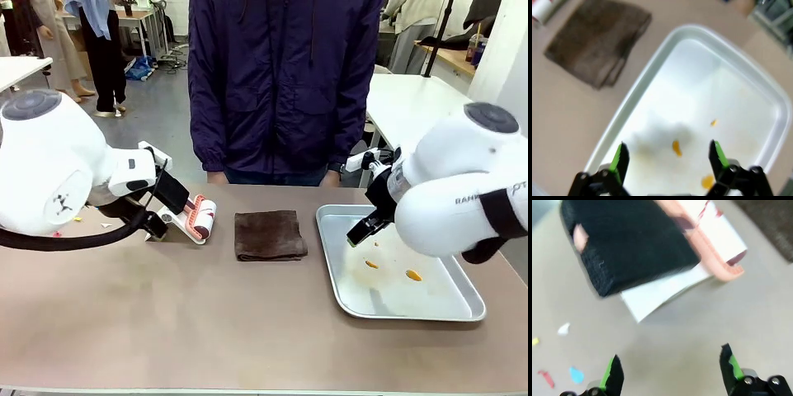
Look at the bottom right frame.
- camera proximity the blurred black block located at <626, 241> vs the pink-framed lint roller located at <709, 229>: the blurred black block
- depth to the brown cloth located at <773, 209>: 21.0 cm
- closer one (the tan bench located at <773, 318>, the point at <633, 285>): the point at <633, 285>
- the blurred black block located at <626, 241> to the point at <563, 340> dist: 22.1 cm
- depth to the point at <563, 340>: 24.7 cm
